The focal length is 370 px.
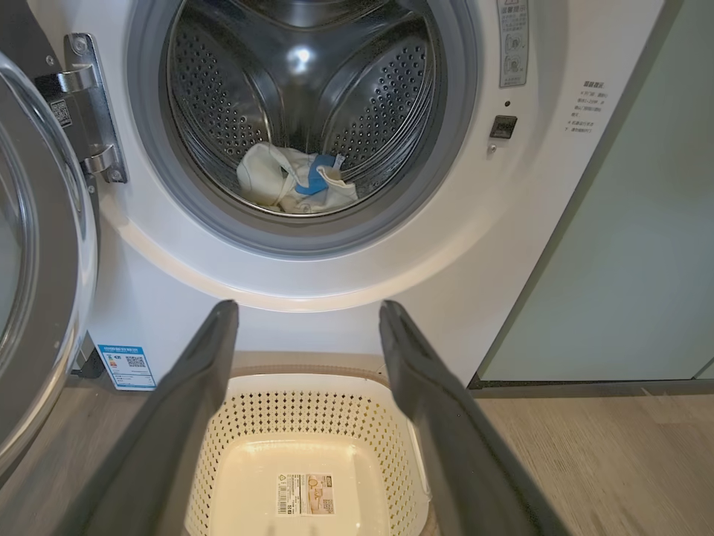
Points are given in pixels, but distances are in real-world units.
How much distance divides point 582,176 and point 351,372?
0.373 m

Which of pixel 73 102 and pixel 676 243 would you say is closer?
pixel 73 102

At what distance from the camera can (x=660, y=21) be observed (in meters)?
0.322

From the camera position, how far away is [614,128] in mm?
381

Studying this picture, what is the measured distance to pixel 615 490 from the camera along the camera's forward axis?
1.990ft

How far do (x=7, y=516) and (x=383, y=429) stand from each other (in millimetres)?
547

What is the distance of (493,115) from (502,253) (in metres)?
0.168

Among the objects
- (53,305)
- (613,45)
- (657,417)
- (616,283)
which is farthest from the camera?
(657,417)

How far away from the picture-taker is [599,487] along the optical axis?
0.609 metres

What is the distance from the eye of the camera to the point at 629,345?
61.9 cm

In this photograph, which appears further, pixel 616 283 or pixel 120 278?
pixel 616 283

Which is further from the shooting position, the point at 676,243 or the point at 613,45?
the point at 676,243

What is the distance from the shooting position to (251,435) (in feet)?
1.846

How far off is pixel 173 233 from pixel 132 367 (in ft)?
0.891

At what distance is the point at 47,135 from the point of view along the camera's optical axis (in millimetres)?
183

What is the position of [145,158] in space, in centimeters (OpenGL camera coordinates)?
(-22.0, 11.4, -35.2)

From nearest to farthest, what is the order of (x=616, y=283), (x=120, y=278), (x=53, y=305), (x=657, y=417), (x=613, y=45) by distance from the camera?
1. (x=53, y=305)
2. (x=613, y=45)
3. (x=120, y=278)
4. (x=616, y=283)
5. (x=657, y=417)

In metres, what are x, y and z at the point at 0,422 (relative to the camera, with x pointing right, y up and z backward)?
(-0.230, -0.101, -0.203)

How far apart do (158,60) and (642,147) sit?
48.7 cm

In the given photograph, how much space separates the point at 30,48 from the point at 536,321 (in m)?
0.641

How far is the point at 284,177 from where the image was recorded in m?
0.546

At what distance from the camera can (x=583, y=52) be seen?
1.084 feet

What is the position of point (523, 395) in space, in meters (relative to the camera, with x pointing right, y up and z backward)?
(0.310, -0.240, -0.725)
